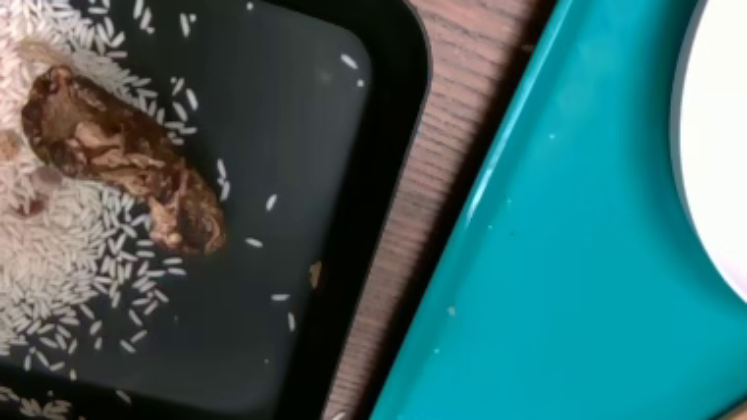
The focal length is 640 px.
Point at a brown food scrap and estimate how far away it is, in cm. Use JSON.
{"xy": [91, 134], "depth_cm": 18.8}
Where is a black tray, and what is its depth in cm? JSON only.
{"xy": [226, 383], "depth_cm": 24.3}
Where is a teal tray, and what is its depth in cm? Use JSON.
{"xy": [585, 346], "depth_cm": 25.2}
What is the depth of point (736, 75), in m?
0.22
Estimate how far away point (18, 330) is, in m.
0.23
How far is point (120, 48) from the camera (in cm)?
20.3
